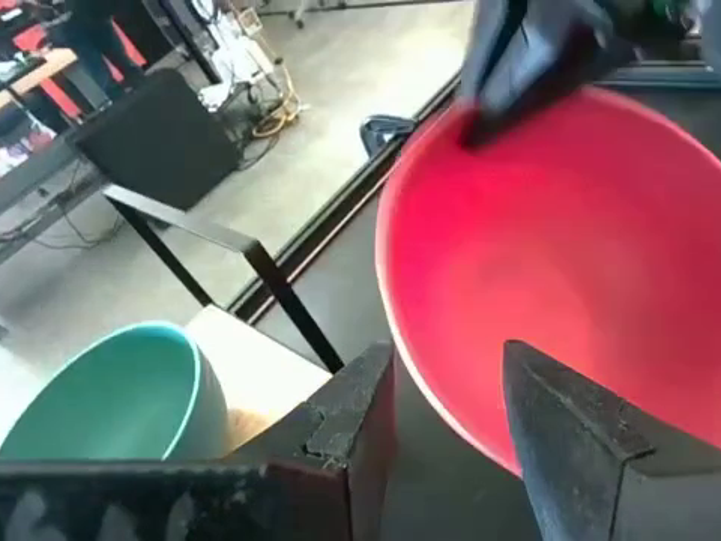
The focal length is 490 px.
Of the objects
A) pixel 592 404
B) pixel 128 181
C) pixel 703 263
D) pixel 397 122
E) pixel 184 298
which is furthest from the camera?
pixel 128 181

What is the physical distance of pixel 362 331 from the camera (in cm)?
42.8

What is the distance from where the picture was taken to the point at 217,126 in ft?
8.82

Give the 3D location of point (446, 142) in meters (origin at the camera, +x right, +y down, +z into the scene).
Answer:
(0.034, -0.051, 0.190)

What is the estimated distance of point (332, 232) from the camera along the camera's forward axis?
54.2cm

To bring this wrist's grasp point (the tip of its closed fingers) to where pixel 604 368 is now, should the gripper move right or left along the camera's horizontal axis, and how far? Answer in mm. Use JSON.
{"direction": "right", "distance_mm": 81}

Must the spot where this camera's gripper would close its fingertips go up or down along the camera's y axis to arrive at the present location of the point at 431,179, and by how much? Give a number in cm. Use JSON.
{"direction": "up", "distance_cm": 5.6}

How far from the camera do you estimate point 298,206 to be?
7.660ft

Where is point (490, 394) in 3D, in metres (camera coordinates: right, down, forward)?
(0.047, 0.045, 0.173)

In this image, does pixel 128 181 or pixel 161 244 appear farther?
pixel 128 181

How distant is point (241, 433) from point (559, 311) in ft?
0.79

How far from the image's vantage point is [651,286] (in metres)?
0.20

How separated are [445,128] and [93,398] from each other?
314 mm

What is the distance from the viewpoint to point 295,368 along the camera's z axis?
0.37 m

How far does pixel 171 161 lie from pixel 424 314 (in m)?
2.67

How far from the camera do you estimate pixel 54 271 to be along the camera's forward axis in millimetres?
2897

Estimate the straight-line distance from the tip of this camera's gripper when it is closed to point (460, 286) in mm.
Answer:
99

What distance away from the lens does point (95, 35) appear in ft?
9.24

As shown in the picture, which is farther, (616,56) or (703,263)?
(703,263)

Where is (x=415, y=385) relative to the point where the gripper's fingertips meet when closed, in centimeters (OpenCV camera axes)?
(2.2, 6.8, 26.1)

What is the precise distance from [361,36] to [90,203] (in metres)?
2.14

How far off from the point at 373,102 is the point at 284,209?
88.2cm

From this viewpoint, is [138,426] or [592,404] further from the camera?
[138,426]

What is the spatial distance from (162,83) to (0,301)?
5.189 feet

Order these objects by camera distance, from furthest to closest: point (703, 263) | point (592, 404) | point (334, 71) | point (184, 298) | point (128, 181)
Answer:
point (334, 71) > point (128, 181) > point (184, 298) > point (703, 263) > point (592, 404)

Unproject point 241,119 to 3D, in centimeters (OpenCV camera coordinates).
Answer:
(-75.3, -96.5, 319.2)

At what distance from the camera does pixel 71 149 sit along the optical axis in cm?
258.6
